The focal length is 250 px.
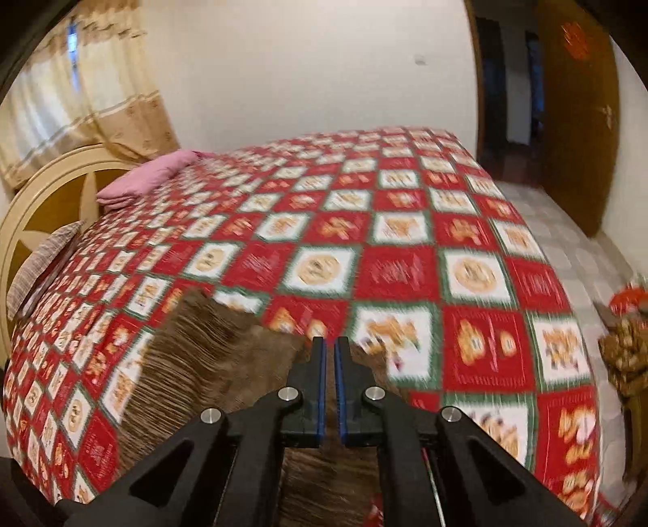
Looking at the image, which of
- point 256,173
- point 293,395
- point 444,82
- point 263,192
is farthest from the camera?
point 444,82

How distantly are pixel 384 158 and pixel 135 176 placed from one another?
1315mm

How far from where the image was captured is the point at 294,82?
1.379 m

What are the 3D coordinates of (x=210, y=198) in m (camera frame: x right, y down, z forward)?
(-0.328, -0.230, 0.624)

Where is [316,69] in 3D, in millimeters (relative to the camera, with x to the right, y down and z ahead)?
(-73, -1493, 1310)

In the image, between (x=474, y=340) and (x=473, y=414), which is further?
(x=474, y=340)

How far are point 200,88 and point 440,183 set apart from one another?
6.593ft

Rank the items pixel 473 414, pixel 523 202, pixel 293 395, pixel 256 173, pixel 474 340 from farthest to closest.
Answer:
1. pixel 523 202
2. pixel 256 173
3. pixel 474 340
4. pixel 473 414
5. pixel 293 395

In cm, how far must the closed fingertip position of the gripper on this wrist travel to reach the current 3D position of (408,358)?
11.1

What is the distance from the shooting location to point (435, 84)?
1249 mm

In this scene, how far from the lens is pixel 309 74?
133.5cm

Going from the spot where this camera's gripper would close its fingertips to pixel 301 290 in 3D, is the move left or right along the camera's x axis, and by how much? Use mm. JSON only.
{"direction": "left", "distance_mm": 31}

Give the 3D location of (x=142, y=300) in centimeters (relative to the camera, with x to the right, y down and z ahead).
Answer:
(-31.1, 3.5, 33.8)

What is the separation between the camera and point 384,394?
78 millimetres

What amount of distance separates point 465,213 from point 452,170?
23.3 cm

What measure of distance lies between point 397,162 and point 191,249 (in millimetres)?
520

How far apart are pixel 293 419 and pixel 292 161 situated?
30.99 inches

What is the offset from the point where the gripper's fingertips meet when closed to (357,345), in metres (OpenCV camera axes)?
(0.027, 0.024, 0.095)

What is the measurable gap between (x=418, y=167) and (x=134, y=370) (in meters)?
0.679

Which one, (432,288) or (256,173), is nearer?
(432,288)

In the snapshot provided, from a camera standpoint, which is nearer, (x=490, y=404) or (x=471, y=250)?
(x=490, y=404)

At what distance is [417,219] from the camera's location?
363 millimetres

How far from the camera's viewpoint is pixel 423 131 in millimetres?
860

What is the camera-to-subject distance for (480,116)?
132.1cm

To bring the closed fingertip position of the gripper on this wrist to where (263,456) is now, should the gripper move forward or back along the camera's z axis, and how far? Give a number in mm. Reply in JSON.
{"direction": "back", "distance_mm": 77}

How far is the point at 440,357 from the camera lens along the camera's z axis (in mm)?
200

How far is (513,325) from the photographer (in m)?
0.203
